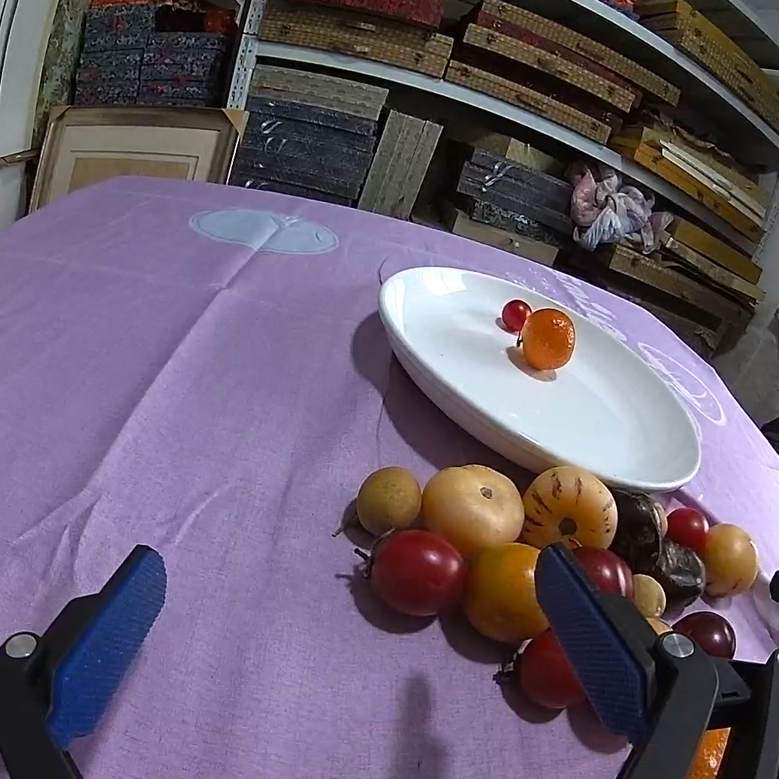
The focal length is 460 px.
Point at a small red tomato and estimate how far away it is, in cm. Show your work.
Position in the image: (418, 572)
Opposite edges: (369, 561), (464, 583)
Span in pixels = sqrt((464 - 369)^2 + (583 - 561)^2) = 98 px
Actual span ≈ 3.4 cm
Depth = focal length * actual span / span in pixels = 460 * 3.4 / 98 = 16.0 cm
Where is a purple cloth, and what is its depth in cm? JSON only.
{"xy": [113, 375], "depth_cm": 22.6}
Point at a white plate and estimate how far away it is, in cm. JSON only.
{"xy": [605, 416], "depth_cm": 31.4}
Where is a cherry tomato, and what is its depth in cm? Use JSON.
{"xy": [514, 307], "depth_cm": 37.1}
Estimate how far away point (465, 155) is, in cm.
120.6
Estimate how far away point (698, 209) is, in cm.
112.2
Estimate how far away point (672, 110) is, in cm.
114.2
